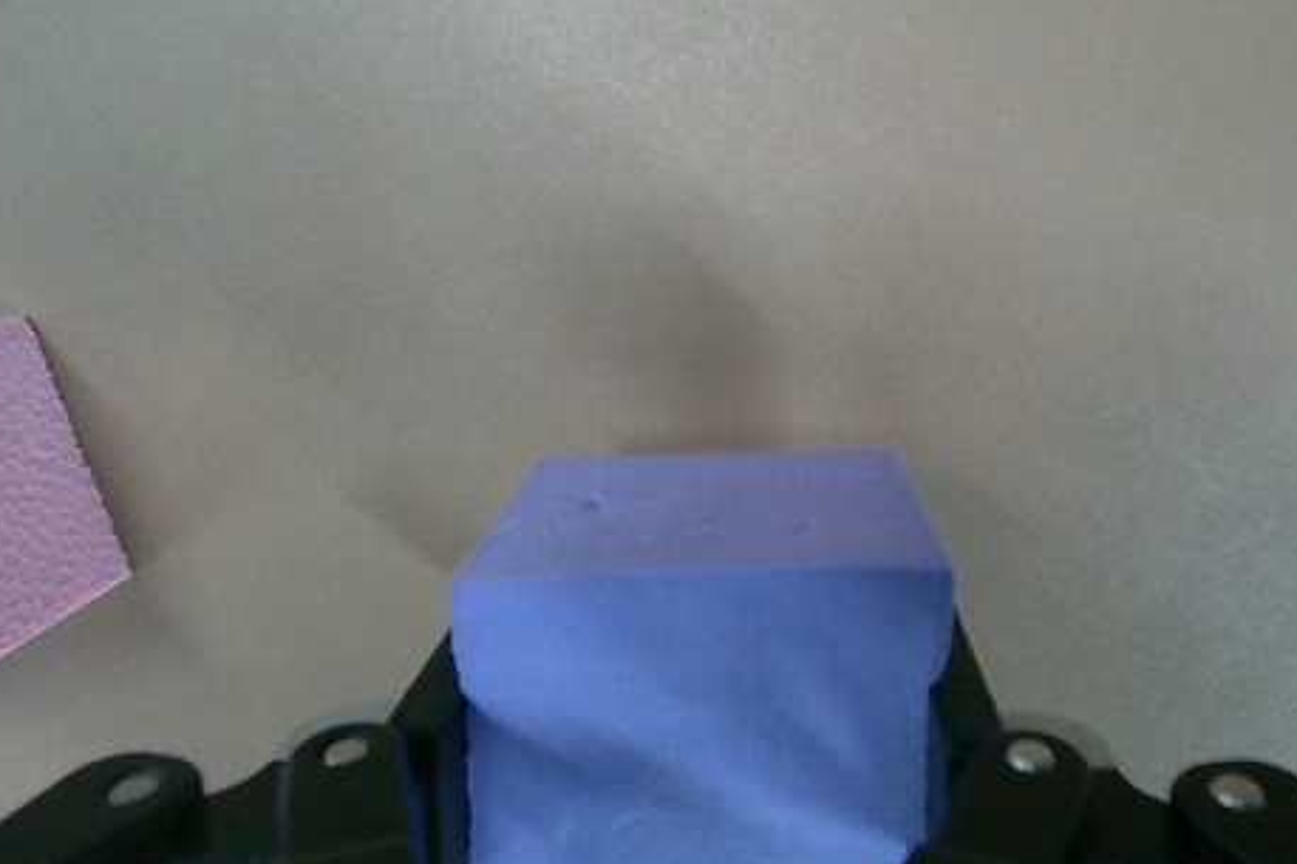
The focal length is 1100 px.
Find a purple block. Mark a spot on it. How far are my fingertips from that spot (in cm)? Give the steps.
Where the fingertips would meet: pixel (710, 690), depth ≈ 16.4 cm
Purple block: pixel (703, 644), depth ≈ 13.2 cm
Forward = object depth - fingertip depth = 13.2 - 16.4 = -3.2 cm
Right of the fingertips ≈ 0.1 cm
Down from the fingertips ≈ -1.8 cm
Distance = √(forward² + right² + down²) = √((-3.2)² + 0.1² + (-1.8)²) = 3.7 cm
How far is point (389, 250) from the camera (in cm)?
22.5
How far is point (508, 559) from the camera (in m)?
0.136
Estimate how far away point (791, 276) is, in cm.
22.3
